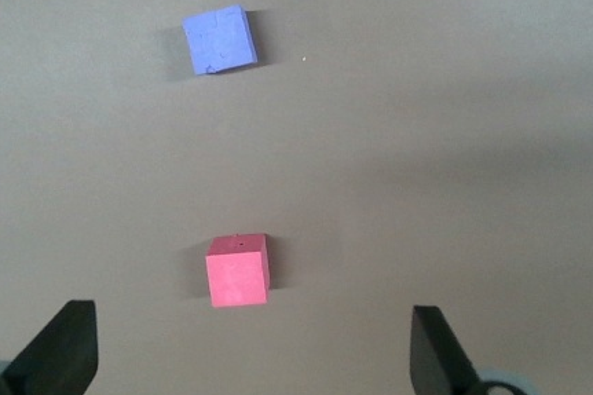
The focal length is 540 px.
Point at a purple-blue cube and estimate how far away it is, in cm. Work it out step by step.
Position in the image: (219, 35)
Endpoints: (190, 47), (250, 32)
Span in pixels = sqrt((250 - 190)^2 + (47 - 32)^2) = 62 px
Actual span: about 6.3 cm
Depth = focal length * actual span / span in pixels = 540 * 6.3 / 62 = 54.9 cm
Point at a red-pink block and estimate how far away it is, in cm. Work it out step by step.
Position in the image: (237, 266)
Endpoints: (235, 236), (240, 304)
Span in pixels = sqrt((240 - 235)^2 + (304 - 236)^2) = 68 px
Actual span: about 7.5 cm
Depth = focal length * actual span / span in pixels = 540 * 7.5 / 68 = 59.6 cm
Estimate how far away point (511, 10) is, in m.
0.58
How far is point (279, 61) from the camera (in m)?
0.60
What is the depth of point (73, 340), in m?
0.14
